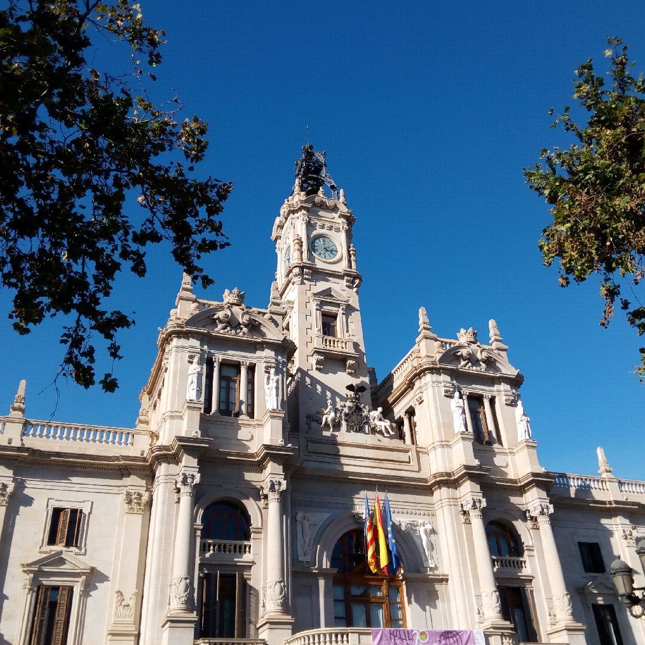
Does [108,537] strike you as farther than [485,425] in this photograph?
No

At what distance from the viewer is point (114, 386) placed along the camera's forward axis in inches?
600

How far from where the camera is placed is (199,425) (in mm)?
30263

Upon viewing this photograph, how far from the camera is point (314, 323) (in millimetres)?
40187

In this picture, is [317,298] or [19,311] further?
[317,298]

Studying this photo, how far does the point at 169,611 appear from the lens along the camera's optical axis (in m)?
25.5

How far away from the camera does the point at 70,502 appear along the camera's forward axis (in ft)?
96.1

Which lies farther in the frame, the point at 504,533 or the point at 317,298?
the point at 317,298

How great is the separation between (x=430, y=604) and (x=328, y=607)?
4.66 m

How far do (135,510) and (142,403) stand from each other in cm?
975

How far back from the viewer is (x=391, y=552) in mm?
29258

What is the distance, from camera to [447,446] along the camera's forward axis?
3391 centimetres

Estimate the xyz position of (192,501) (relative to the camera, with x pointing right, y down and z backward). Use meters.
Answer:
(-5.18, 7.17, -28.18)

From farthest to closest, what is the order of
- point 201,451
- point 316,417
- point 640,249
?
point 316,417, point 201,451, point 640,249

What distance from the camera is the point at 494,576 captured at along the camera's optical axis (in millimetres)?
30746

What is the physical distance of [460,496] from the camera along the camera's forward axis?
3242 centimetres

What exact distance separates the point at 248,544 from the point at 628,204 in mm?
19642

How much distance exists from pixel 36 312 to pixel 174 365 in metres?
17.0

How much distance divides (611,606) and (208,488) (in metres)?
20.5

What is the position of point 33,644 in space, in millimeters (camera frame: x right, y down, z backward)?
(-10648, 11891, -26004)

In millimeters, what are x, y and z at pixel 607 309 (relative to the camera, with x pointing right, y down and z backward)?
(7518, -335, -18586)

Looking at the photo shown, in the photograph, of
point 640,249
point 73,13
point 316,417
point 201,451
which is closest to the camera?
point 73,13

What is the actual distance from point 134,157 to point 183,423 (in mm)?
17152
